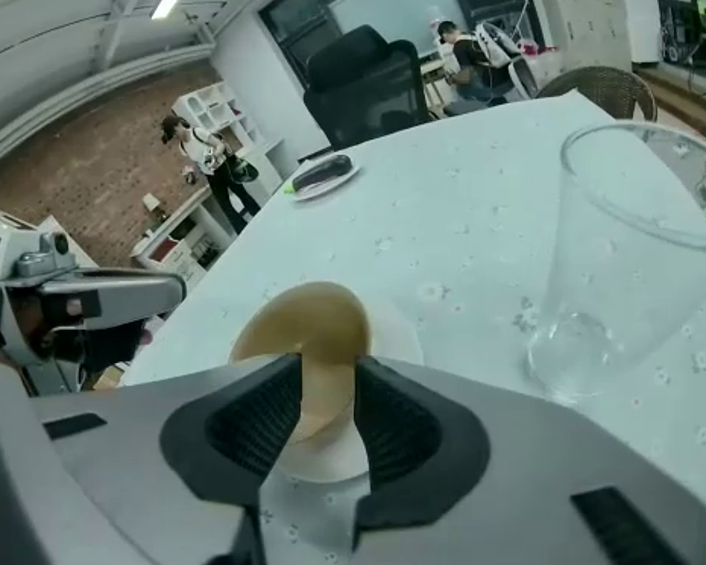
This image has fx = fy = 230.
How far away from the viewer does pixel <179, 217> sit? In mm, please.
Approx. 1972 millimeters

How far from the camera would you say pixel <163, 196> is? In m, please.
Approx. 2.140 meters

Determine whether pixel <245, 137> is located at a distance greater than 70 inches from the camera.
Yes

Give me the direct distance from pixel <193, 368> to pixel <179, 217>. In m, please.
Approx. 2.477 meters

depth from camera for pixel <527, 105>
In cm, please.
Approx. 31.0 centimeters

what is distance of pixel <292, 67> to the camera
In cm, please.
Approx. 250.2 centimeters

